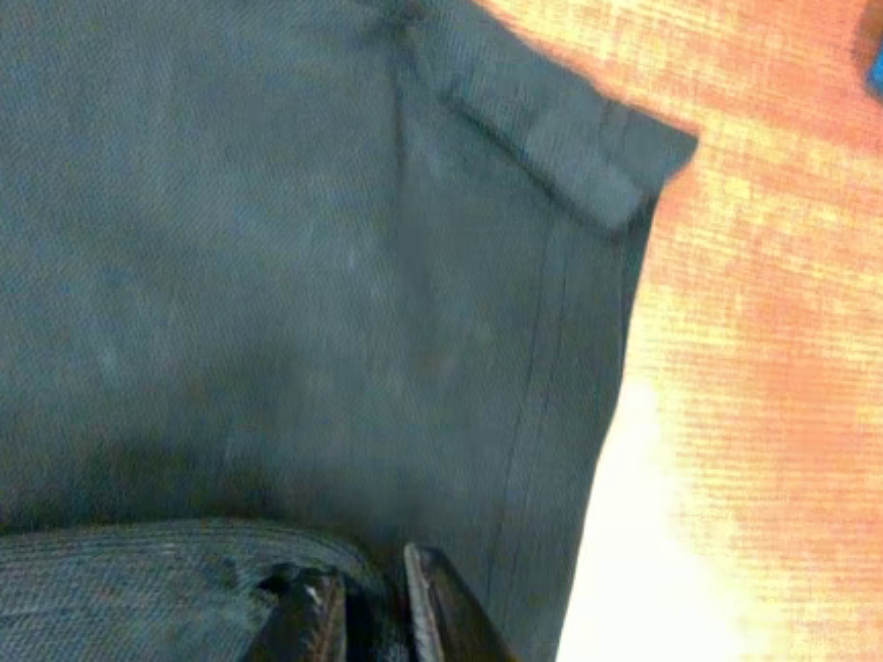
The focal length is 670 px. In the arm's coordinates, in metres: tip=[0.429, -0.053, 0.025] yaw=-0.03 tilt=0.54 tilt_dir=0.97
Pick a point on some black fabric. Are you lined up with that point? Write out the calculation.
Black fabric: at (195, 220)
Where the gripper would land: (338, 517)
Gap right in the picture: about -0.027 m
Gap up in the picture: about 0.055 m
Picture right, in the arm's axes = (cos(yaw), sin(yaw)) = (cos(-0.03), sin(-0.03)) = (1.000, -0.030)
Picture up, in the arm's axes = (-sin(yaw), cos(yaw)) = (0.030, 1.000)
Move = gap right * picture right + gap up * picture up = -0.027 * (1.000, -0.030) + 0.055 * (0.030, 1.000) = (-0.025, 0.056) m
Goal = tip + move = (0.429, -0.053) + (-0.025, 0.056) = (0.404, 0.003) m
Length of the move = sqrt((-0.025)^2 + 0.056^2) = 0.061 m
Lined up (within 0.02 m)? 0.061 >= 0.02, so no
